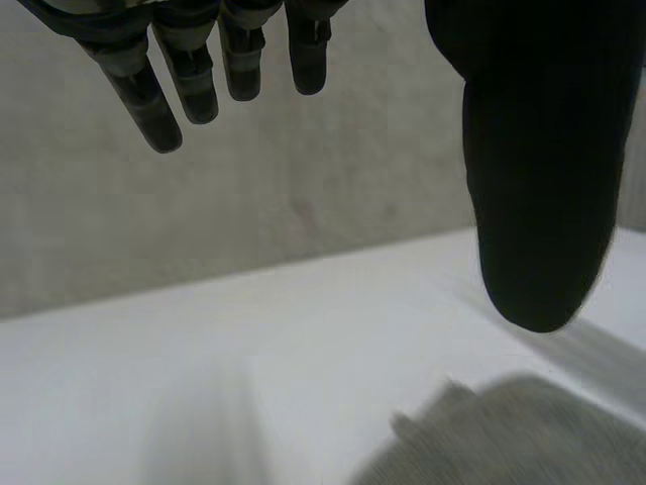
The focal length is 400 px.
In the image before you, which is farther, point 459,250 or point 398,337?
point 459,250

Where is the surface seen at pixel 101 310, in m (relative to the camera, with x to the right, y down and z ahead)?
(-0.360, 0.105, 0.636)

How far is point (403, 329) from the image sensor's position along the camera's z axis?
514 millimetres

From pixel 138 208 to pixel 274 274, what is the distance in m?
0.254

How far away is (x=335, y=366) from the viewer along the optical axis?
0.455m

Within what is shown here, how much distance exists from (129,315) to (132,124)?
0.978ft

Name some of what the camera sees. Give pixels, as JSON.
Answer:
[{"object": "towel", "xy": [516, 435]}]

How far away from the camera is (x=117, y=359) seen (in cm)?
50.2

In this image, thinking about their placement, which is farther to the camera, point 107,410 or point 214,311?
point 214,311

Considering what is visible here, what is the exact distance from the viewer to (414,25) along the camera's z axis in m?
0.708

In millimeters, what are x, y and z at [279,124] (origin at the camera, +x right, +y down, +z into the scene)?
(-78, -210, 688)

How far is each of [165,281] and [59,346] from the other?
19.6cm

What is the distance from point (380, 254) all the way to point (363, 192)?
0.408 feet

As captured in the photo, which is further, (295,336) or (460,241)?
(460,241)

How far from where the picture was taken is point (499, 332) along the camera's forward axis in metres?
0.490

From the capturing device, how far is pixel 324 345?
19.56 inches

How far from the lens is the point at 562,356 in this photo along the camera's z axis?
434 millimetres

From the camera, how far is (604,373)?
40.1 centimetres
